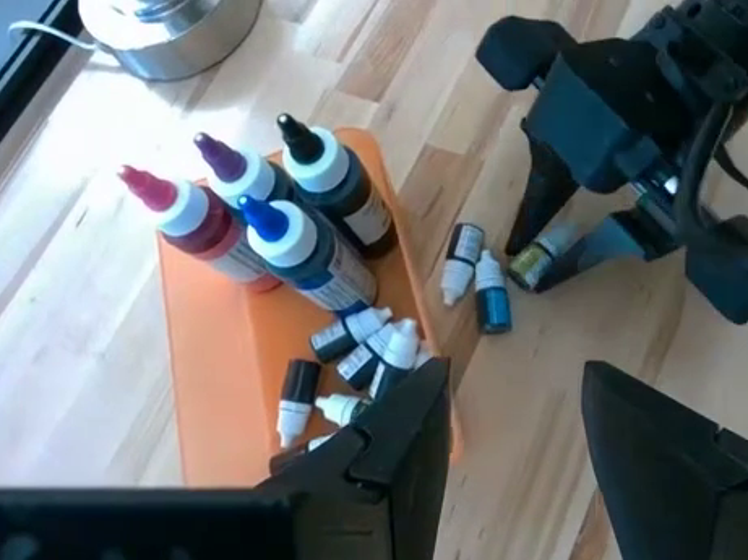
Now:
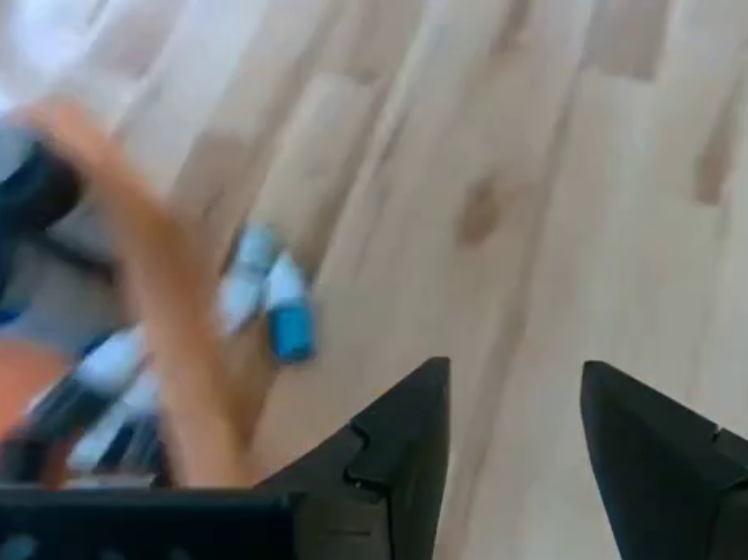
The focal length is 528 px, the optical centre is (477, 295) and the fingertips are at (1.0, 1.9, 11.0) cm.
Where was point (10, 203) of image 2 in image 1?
[331, 202]
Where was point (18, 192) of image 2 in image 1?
[337, 194]
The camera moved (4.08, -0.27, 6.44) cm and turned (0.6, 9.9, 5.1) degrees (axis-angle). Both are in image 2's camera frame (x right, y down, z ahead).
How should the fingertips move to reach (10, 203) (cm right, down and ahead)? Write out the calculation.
In image 1: (331, 202)
Lens distortion: small
Corrected for the turn = (331, 202) rotated by (-0.6, -9.9, -5.1) degrees = (219, 220)
Parallax in x = 219 − 10 = 209 px
Pixels from centre = 219 − 477 = -258 px
Depth = (focal length × move right − pixels from centre × move ahead) / parallax = (528 × 4.08 − (-258) × 6.44) / 209 = (2154.24 − (-1661.52)) / 209 = 3815.76 / 209 = 18.3 cm
Right of the camera ≈ -16.4 cm
Down from the camera ≈ -3.2 cm
Offset = (right, down, depth) − fingertips = (-16.4, -3.2, 18.3) − (1.0, 1.9, 11.0) = (-17.4, -5.1, 7.3) cm
Would closing now pinch that exact spot? no
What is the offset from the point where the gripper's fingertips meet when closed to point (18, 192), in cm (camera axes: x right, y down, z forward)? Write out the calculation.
In image 1: (337, 194)
Lens distortion: small
Corrected for the turn = (337, 194) rotated by (-0.6, -9.9, -5.1) degrees = (225, 211)
Parallax in x = 225 − 18 = 207 px
Pixels from centre = 225 − 477 = -252 px
Depth = (focal length × move right − pixels from centre × move ahead) / parallax = (528 × 4.08 − (-252) × 6.44) / 207 = (2154.24 − (-1622.88)) / 207 = 3777.12 / 207 = 18.2 cm
Right of the camera ≈ -16.1 cm
Down from the camera ≈ -3.6 cm
Offset = (right, down, depth) − fingertips = (-16.1, -3.6, 18.2) − (1.0, 1.9, 11.0) = (-17.1, -5.5, 7.2) cm
Would closing now pinch that exact spot? no
